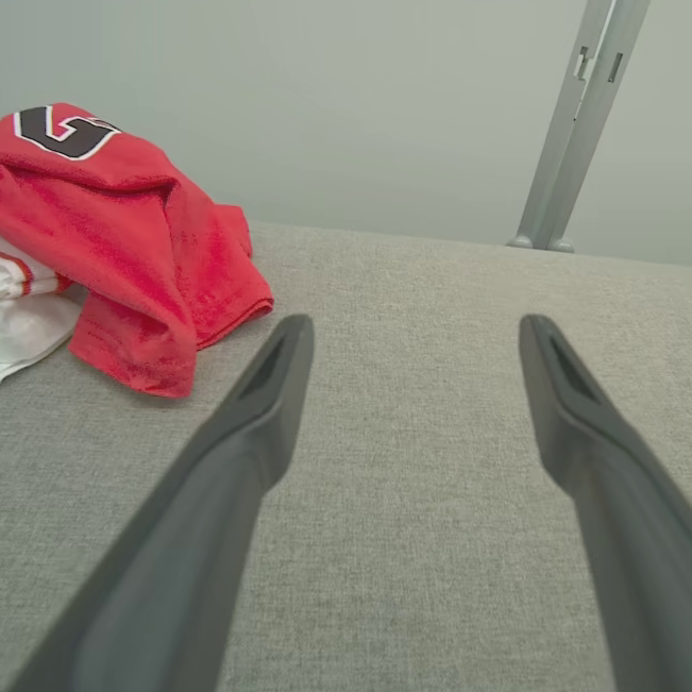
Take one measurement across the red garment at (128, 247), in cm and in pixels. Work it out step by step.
Physical size ≈ 16.5 cm
Edge pixels: (16, 113), (209, 344)
Apparent size = √((209 − 16)² + (344 − 113)²) = 301 px
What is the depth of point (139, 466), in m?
0.213
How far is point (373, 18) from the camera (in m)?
0.592
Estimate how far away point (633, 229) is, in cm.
77.7
